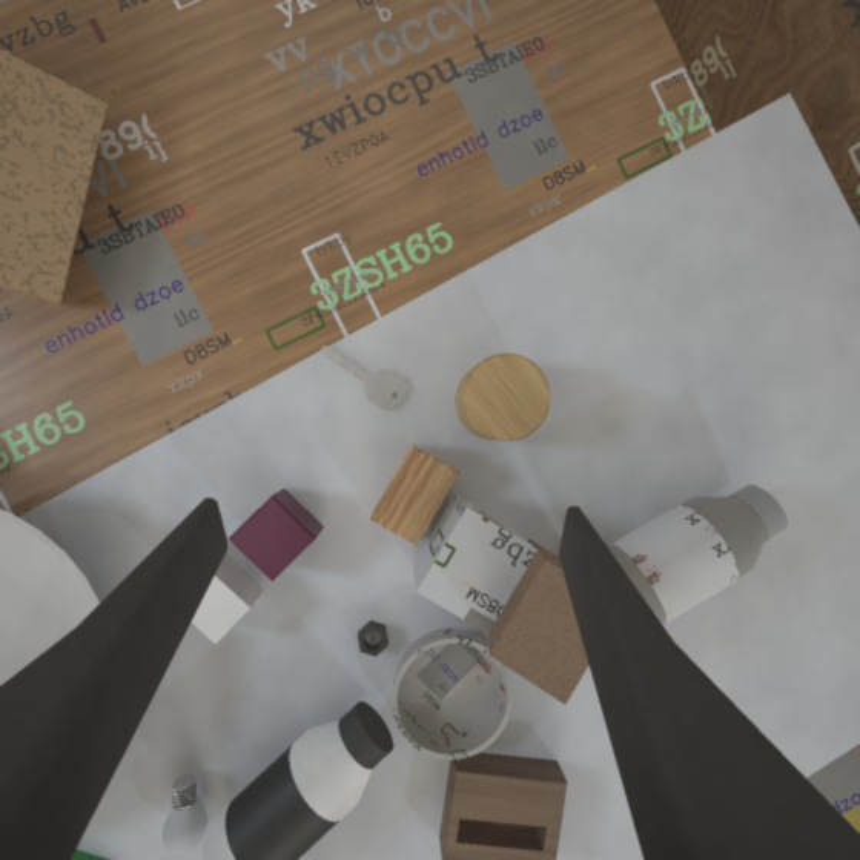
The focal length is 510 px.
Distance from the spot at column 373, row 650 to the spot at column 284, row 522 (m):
0.092
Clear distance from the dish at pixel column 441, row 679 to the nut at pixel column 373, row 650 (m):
0.011
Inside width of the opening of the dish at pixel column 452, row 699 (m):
0.062
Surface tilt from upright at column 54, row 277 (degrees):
53
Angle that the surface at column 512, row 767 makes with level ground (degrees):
90
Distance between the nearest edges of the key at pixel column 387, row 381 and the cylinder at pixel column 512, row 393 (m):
0.029
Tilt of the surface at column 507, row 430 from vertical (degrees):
88
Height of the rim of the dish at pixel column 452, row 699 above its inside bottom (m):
0.016
